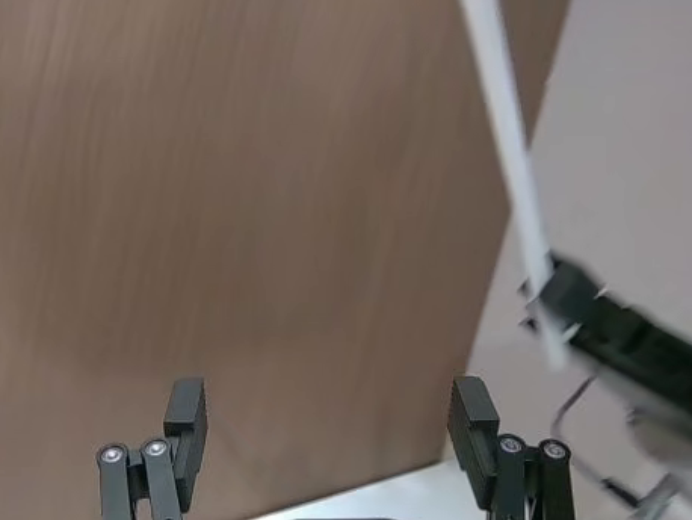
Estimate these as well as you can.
What's the depth of the spot at pixel (153,330) in this frame? Answer in meters. Tell me briefly.
=> About 0.47 m.
Tell me how far into the scene the spot at pixel (411,452) sits, measured from the camera. Answer in meters. Tell me briefly.
=> The camera is 0.88 m from the spot at pixel (411,452).
Which sits closer to the camera, the spot at pixel (160,145) or the spot at pixel (469,174), in this frame? Tell me briefly.
=> The spot at pixel (160,145) is closest.
does the spot at pixel (153,262) exceed 0.28 m in distance from the camera
=> yes
Find the depth of the spot at pixel (665,85). Answer in meters. Tell me briefly.
=> About 0.76 m.
